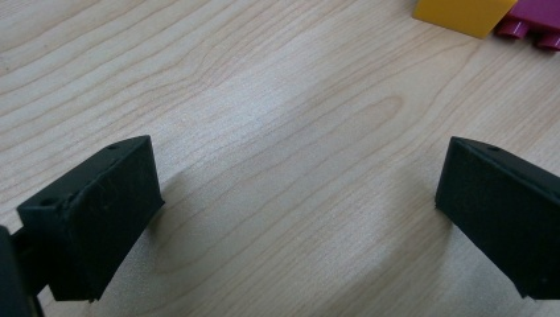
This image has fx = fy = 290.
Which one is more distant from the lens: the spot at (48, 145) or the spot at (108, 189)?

the spot at (48, 145)

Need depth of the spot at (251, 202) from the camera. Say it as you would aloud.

nine centimetres

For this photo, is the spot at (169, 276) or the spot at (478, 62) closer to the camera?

the spot at (169, 276)

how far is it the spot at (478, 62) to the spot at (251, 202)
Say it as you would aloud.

eleven centimetres

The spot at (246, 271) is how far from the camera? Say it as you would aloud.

nine centimetres

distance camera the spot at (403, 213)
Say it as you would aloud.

nine centimetres

